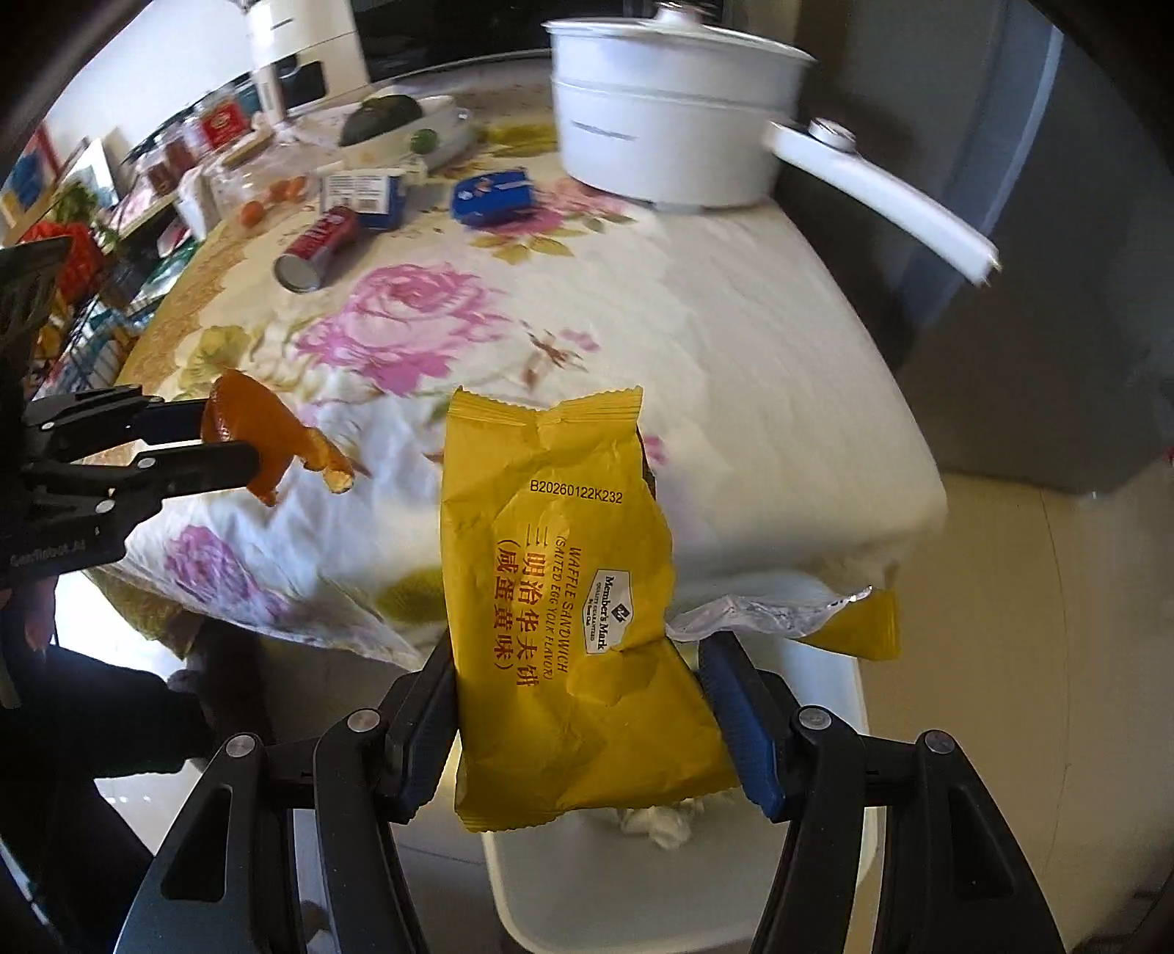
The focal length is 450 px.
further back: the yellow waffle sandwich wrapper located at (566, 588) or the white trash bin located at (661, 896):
white trash bin
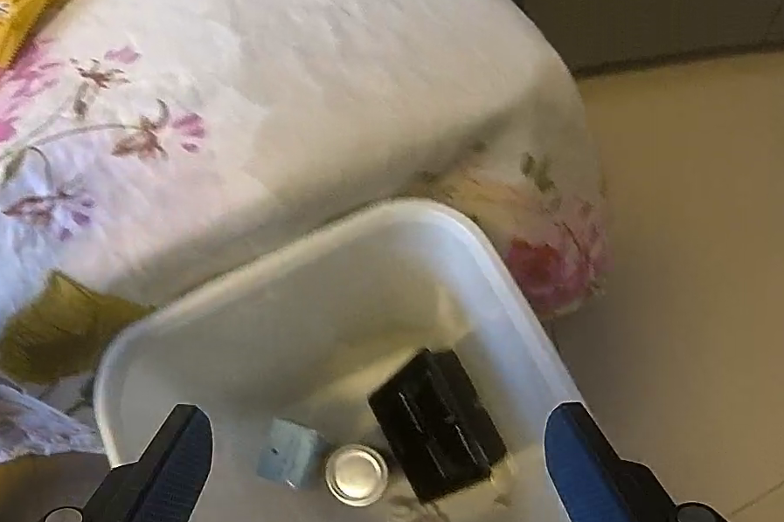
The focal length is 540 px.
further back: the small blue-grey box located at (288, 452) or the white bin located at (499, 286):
small blue-grey box
